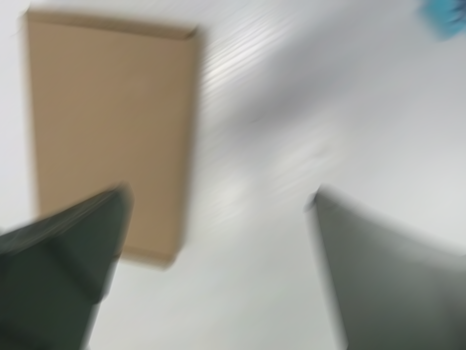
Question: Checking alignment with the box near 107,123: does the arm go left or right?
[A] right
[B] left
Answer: [B] left

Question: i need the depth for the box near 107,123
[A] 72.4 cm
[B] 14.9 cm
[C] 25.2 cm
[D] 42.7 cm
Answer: [C] 25.2 cm

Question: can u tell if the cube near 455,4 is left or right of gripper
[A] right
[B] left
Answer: [A] right

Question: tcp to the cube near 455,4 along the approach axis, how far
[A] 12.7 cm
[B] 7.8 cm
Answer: [A] 12.7 cm

